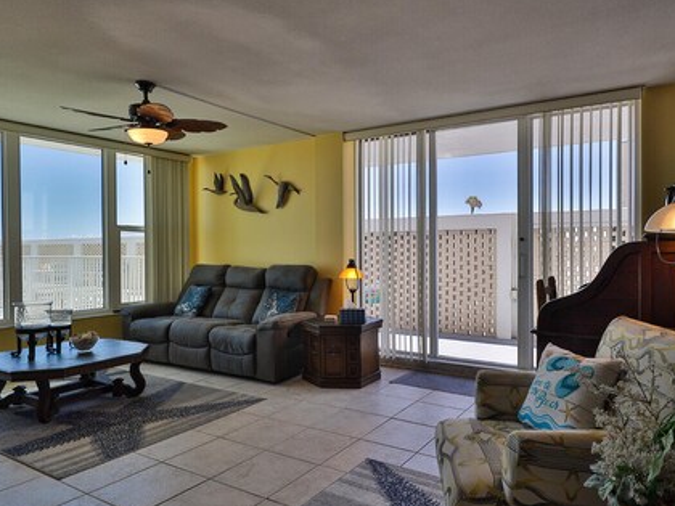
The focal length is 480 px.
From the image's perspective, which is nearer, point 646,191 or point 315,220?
point 646,191

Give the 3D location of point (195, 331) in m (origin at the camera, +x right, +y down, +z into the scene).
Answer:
(-1.44, 0.81, 5.15)

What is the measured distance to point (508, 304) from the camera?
631 cm

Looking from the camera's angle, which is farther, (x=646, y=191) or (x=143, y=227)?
(x=143, y=227)

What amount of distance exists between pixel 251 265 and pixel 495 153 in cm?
330

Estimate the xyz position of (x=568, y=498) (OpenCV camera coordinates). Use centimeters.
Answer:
(81, 86, 161)

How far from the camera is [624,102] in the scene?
12.1 feet

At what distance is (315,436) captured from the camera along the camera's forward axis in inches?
130

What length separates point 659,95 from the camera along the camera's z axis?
141 inches

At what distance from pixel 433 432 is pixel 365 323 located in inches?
57.3

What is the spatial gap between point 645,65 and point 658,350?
2.33 metres

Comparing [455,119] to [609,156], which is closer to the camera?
[609,156]

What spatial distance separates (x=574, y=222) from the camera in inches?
154

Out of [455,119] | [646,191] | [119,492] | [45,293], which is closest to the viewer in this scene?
[119,492]

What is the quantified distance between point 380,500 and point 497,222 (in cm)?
464

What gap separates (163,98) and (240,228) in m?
2.38

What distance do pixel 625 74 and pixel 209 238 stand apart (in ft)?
17.2

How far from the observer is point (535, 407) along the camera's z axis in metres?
2.02

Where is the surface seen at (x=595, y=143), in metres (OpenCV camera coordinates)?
(2.16, -0.91, 3.83)

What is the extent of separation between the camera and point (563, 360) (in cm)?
206

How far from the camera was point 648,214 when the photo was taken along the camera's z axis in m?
3.62

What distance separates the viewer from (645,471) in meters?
1.09

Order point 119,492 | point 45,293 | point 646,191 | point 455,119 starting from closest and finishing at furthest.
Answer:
point 119,492 → point 646,191 → point 455,119 → point 45,293
